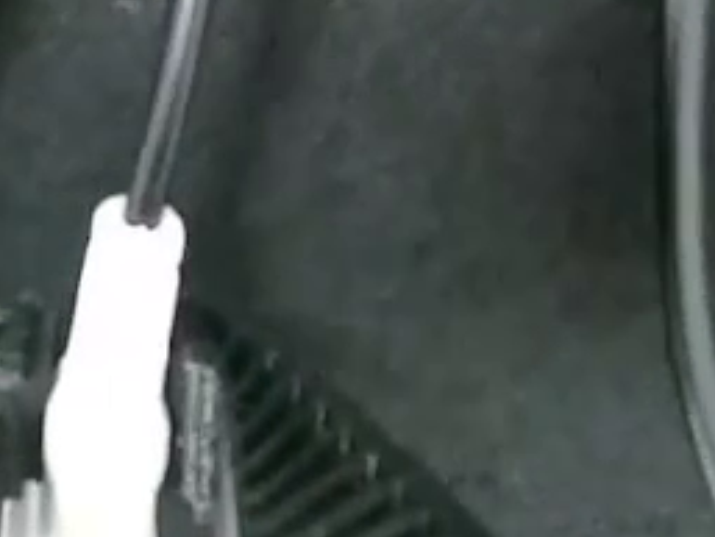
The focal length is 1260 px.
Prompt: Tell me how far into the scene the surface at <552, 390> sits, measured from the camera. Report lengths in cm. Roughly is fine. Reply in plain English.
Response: Roughly 14 centimeters from the viewpoint.

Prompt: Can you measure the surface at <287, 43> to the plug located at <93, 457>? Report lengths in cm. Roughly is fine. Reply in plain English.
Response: About 4 centimeters.

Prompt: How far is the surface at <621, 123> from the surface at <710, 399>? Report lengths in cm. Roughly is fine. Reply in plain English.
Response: Around 3 centimeters, point to point.

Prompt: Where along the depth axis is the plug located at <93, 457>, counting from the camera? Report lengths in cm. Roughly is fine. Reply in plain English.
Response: I'd say 12 centimeters.

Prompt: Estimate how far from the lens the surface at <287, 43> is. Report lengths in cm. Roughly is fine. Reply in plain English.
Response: Roughly 11 centimeters from the viewpoint.

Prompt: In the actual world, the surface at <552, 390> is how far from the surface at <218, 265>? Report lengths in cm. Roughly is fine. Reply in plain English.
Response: Approximately 4 centimeters.

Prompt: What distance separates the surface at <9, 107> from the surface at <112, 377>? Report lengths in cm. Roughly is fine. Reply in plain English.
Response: About 3 centimeters.

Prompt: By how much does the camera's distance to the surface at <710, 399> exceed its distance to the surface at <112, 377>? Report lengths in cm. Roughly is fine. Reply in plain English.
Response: 2 centimeters behind.

